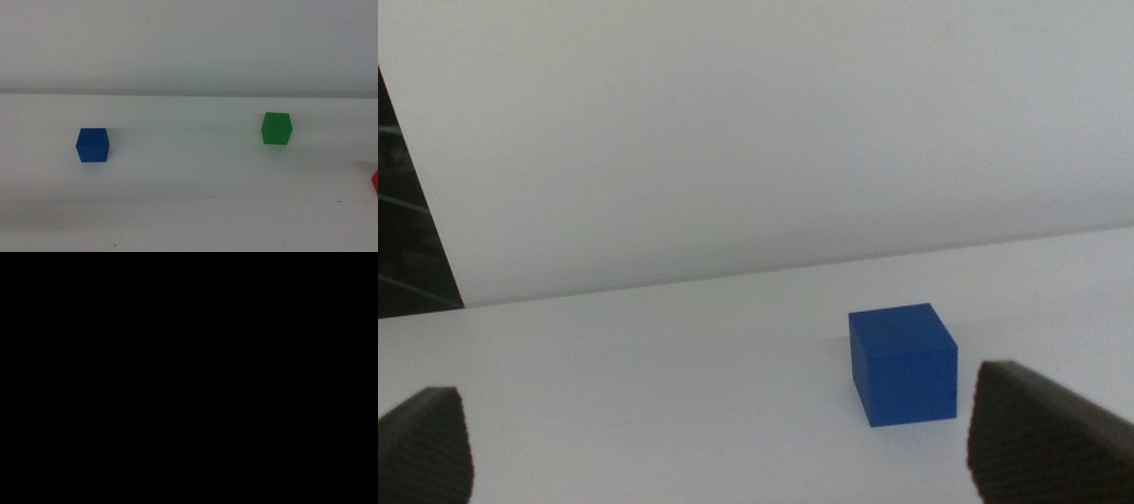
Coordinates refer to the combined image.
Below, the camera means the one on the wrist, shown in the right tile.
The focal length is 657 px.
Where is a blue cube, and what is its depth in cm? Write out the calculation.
Position in the image: (903, 366)
Edges: (899, 307), (912, 423)
Apparent size = √((912 − 899)² + (423 − 307)²) = 117 px
Real size ≈ 6.8 cm
Depth = focal length × real size ÷ apparent size = 657 × 6.8 ÷ 117 = 38.2 cm
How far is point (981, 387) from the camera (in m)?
0.114
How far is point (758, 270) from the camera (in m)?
0.646
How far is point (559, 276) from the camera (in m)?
0.651
